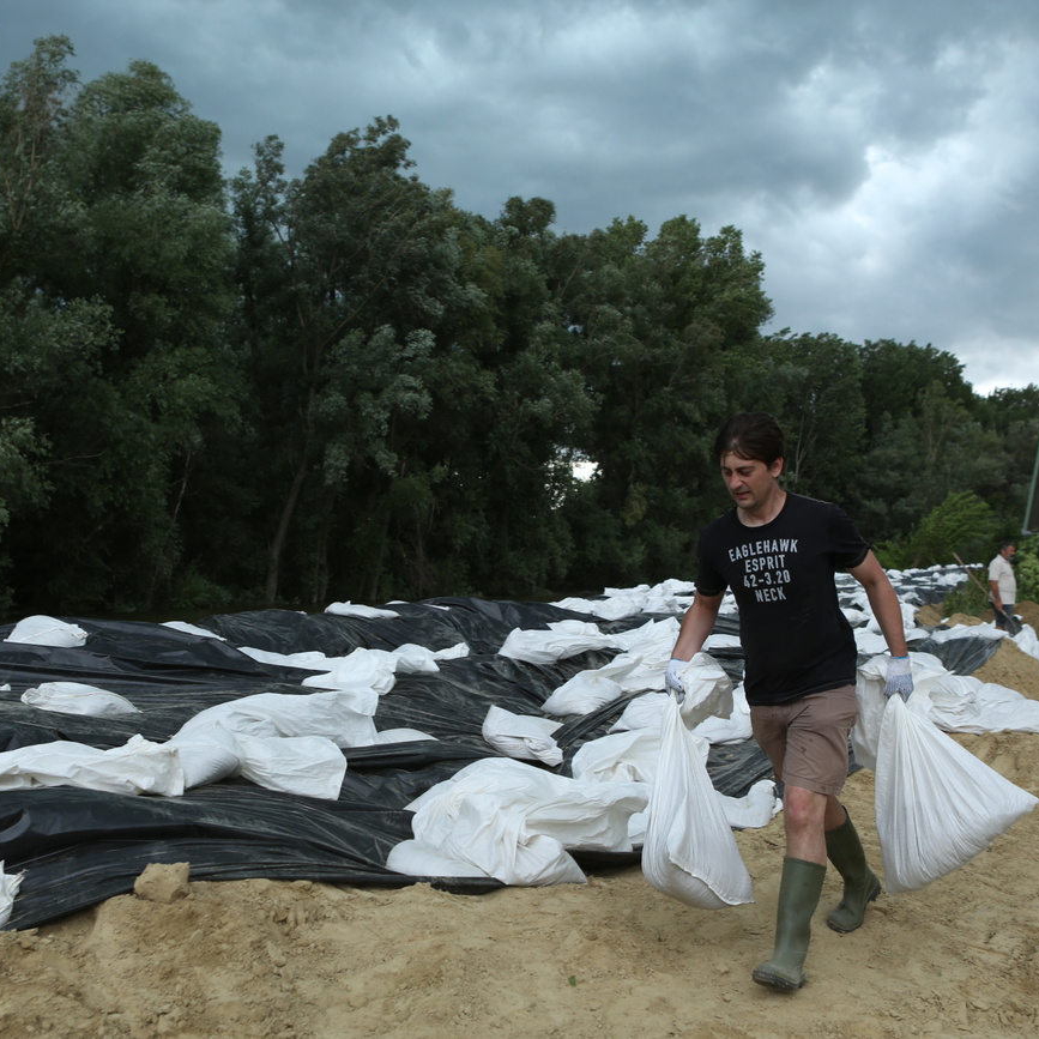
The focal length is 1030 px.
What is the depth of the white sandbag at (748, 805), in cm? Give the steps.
Opposite edges: (727, 819), (781, 800)
Real size: about 25.4 cm
Size in pixels = sqrt((781 - 727)^2 + (819 - 800)^2) = 57 px
Depth = focal length * real size / size in pixels = 1030 * 25.4 / 57 = 459.0 cm
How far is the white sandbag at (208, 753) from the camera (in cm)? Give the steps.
Opposite edges: (180, 764), (235, 742)
Real size: about 22.7 cm
Size in pixels = sqrt((235 - 180)^2 + (764 - 742)^2) = 59 px
Depth = focal length * real size / size in pixels = 1030 * 22.7 / 59 = 396.3 cm
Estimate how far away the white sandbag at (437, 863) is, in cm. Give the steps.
Opposite edges: (390, 852), (487, 876)
Real size: about 34.6 cm
Size in pixels = sqrt((487 - 390)^2 + (876 - 852)^2) = 100 px
Depth = focal length * real size / size in pixels = 1030 * 34.6 / 100 = 356.4 cm
